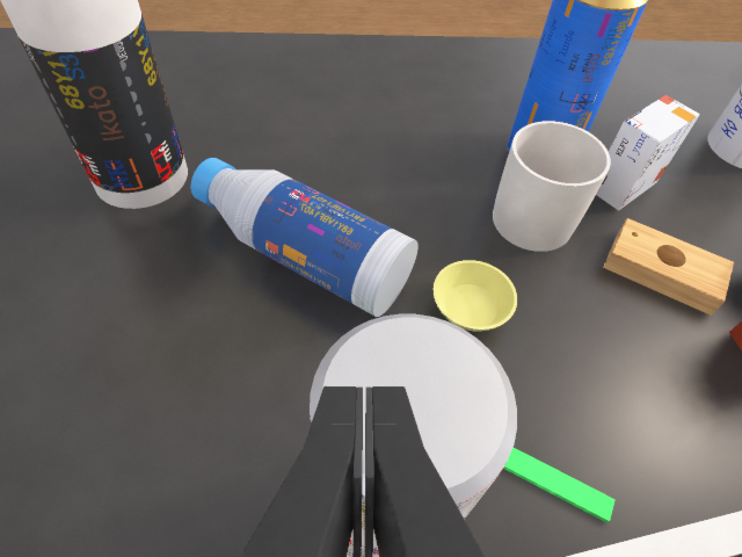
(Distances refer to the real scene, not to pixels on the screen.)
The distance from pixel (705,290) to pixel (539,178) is 5.0 in.
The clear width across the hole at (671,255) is 0.7 in.
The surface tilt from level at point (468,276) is 58°.
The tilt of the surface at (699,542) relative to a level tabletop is 0°.
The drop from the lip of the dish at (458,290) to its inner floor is 0.5 in.
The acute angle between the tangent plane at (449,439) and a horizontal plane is 0°.
